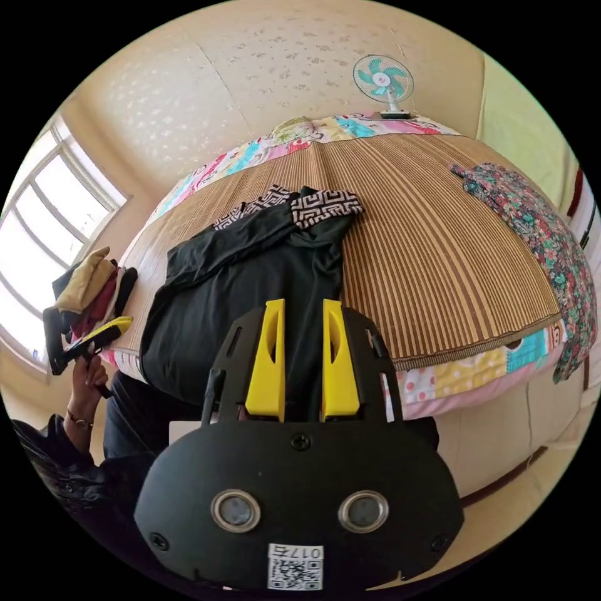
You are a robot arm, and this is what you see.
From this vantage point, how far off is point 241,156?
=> 82.1 cm
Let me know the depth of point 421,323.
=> 17.5 cm
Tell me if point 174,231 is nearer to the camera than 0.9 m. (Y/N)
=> Y
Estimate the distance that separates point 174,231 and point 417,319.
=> 79.4 cm
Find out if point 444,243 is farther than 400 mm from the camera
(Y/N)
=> N
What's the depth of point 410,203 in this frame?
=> 26.3 cm
